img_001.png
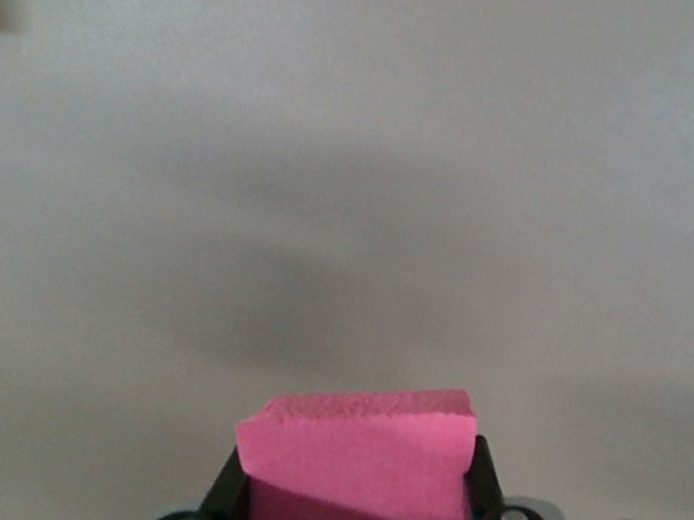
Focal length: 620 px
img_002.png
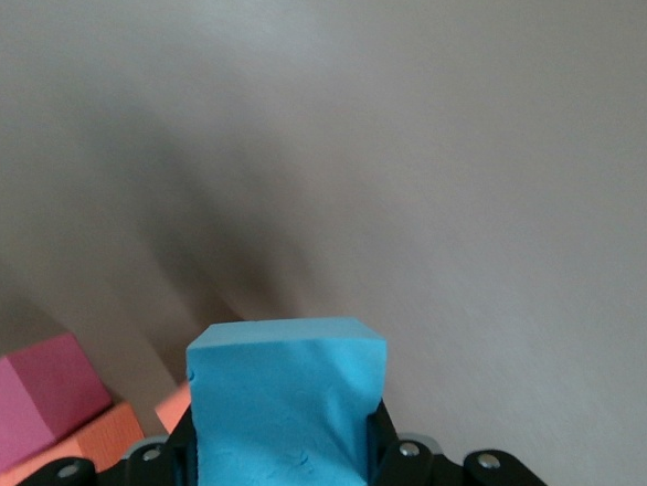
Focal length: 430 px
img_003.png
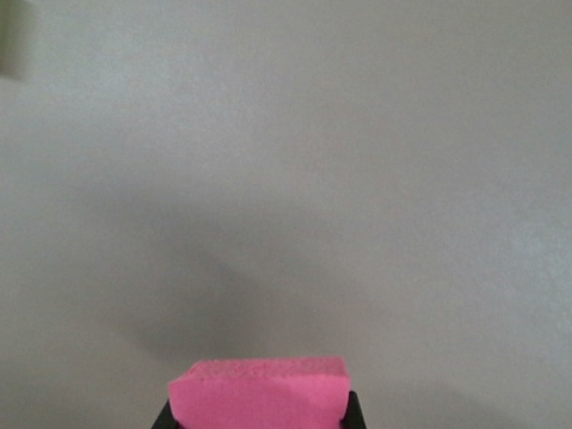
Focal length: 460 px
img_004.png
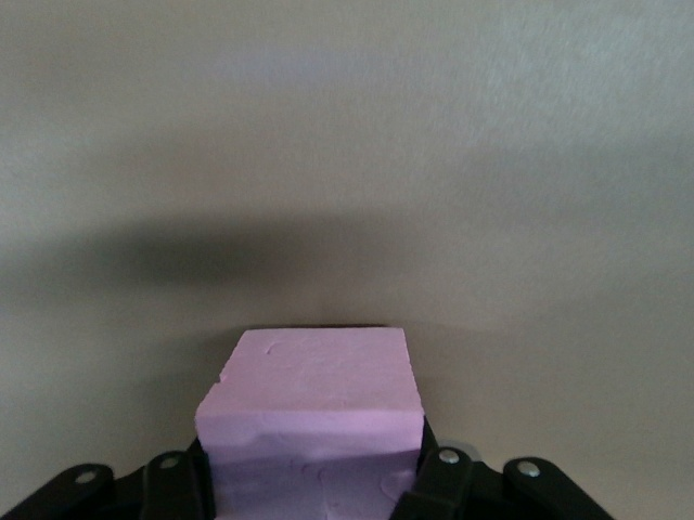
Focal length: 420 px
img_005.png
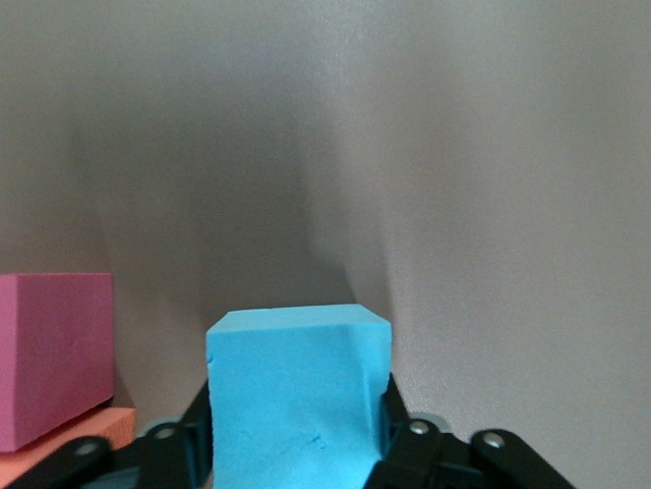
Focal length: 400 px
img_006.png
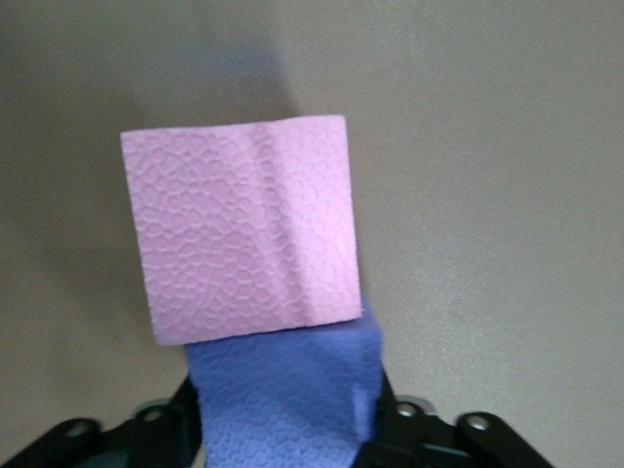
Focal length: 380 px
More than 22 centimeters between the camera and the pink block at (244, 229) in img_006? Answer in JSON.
{"answer": false}
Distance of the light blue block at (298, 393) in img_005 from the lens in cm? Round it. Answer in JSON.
{"answer_cm": 13}
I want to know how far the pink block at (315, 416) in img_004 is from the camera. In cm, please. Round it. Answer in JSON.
{"answer_cm": 11}
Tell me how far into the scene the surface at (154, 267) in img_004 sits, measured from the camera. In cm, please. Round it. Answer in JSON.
{"answer_cm": 19}
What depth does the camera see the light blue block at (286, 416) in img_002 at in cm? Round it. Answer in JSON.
{"answer_cm": 13}
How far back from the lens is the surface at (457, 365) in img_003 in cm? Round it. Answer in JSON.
{"answer_cm": 29}
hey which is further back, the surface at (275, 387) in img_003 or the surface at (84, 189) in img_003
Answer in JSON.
{"answer": "surface at (84, 189) in img_003"}
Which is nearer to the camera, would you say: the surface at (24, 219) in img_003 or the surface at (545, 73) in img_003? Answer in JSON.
{"answer": "surface at (545, 73) in img_003"}
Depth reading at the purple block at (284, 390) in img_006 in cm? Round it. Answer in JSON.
{"answer_cm": 11}
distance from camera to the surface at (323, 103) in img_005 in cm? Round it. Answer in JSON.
{"answer_cm": 20}
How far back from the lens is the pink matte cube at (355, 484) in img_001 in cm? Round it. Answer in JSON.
{"answer_cm": 14}
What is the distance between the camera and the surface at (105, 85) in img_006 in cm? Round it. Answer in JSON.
{"answer_cm": 16}
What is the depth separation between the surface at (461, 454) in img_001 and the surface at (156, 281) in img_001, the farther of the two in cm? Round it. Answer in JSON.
{"answer_cm": 28}
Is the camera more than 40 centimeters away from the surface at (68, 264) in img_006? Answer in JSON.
{"answer": false}
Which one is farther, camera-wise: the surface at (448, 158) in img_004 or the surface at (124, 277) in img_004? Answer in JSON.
{"answer": "surface at (124, 277) in img_004"}
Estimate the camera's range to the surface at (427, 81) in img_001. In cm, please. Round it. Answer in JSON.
{"answer_cm": 34}
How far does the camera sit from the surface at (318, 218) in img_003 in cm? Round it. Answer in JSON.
{"answer_cm": 32}
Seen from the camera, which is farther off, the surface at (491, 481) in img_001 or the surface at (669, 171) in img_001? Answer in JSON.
{"answer": "surface at (669, 171) in img_001"}
